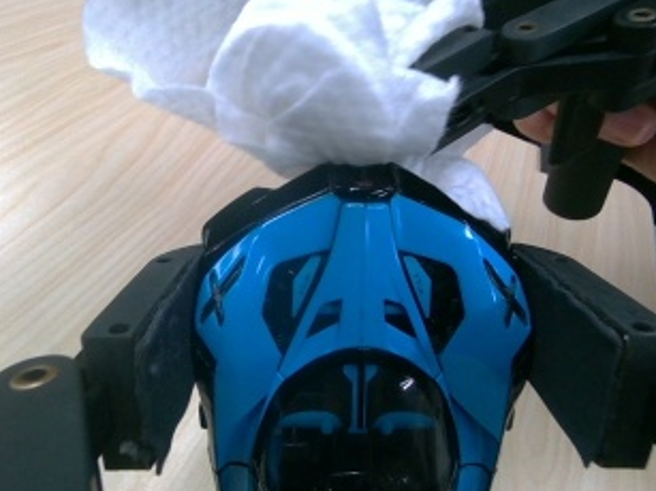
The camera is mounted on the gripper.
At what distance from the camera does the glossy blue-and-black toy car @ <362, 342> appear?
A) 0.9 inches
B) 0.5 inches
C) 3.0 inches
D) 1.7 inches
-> C) 3.0 inches
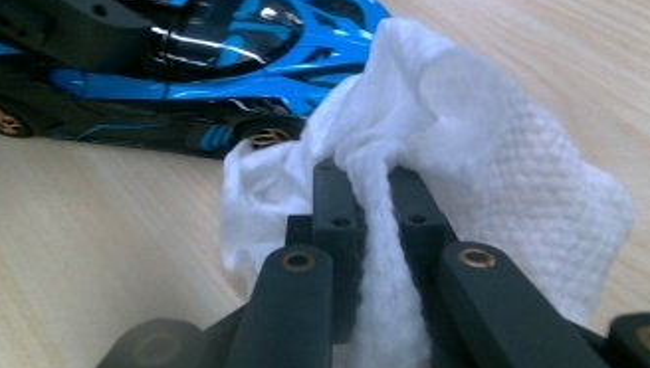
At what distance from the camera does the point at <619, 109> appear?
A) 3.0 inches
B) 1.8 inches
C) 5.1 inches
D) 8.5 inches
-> C) 5.1 inches
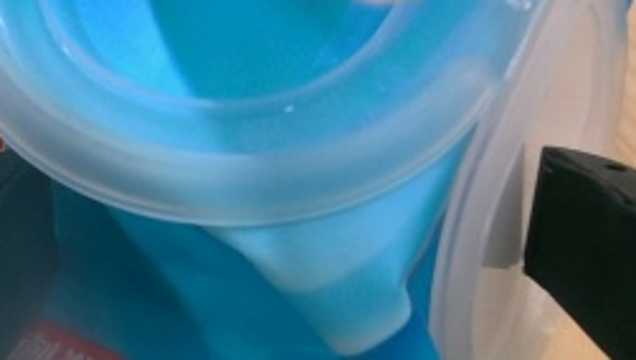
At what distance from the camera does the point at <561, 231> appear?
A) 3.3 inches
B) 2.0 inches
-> A) 3.3 inches
